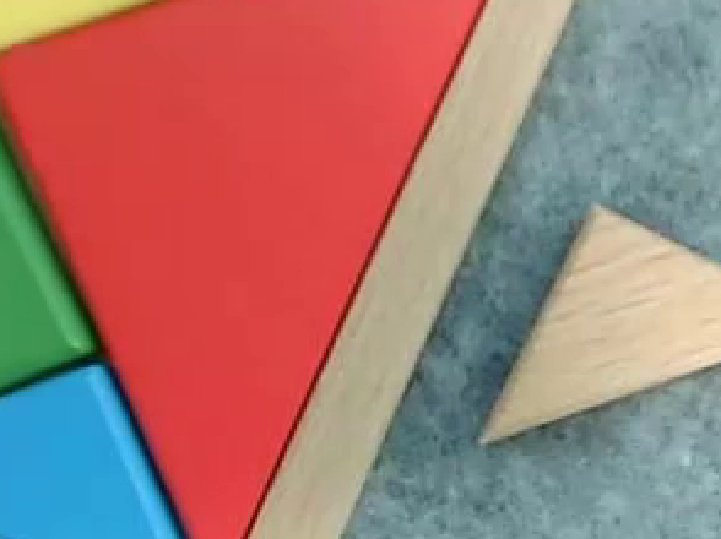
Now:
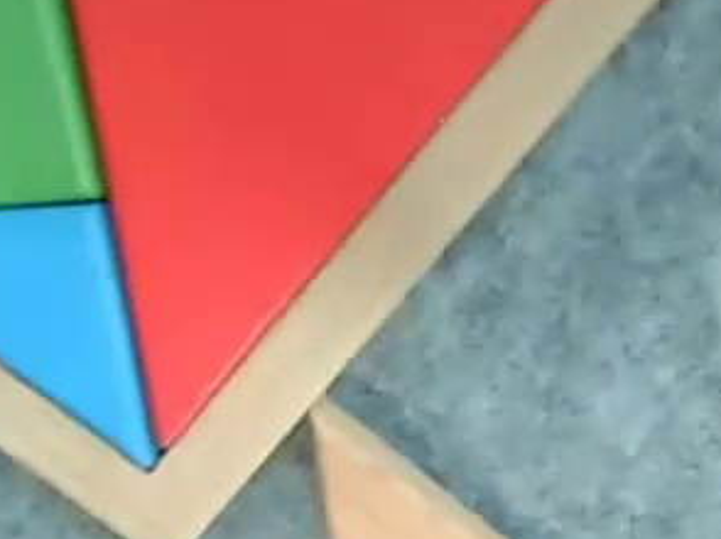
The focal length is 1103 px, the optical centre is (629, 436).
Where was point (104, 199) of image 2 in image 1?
[99, 354]
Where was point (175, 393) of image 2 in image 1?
[214, 536]
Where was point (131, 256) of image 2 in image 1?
[141, 406]
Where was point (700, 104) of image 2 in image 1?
[641, 126]
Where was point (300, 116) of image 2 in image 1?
[275, 225]
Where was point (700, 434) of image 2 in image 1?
out of view
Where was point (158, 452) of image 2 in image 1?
out of view
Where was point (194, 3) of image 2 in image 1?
[155, 150]
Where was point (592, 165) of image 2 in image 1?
[559, 208]
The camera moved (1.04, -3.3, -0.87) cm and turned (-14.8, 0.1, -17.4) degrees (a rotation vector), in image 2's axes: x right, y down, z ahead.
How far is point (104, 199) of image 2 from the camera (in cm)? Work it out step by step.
Match in image 1: (99, 354)
Lens distortion: small
Corrected for the turn = (99, 354) rotated by (14.8, -0.1, 17.4) degrees = (155, -113)
Disparity in y = -113 - 199 = -312 px
Pixels from centre = -113 - 436 = -549 px
Depth = (focal length · move down - pixels from centre · move ahead) / disparity = (1103 · (-3.3) - (-549) · (-0.87)) / (-312) = (-3639.9 - 477.63) / (-312) = -4117.53 / (-312) = 13.2 cm
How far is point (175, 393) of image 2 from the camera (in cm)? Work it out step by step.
Match in image 1: (214, 536)
Lens distortion: small
Corrected for the turn = (214, 536) rotated by (14.8, -0.1, 17.4) degrees = (234, 120)
Disparity in y = 120 - 393 = -273 px
Pixels from centre = 120 - 436 = -316 px
Depth = (focal length · move down - pixels from centre · move ahead) / disparity = (1103 · (-3.3) - (-316) · (-0.87)) / (-273) = (-3639.9 - 274.92) / (-273) = -3914.82 / (-273) = 14.3 cm
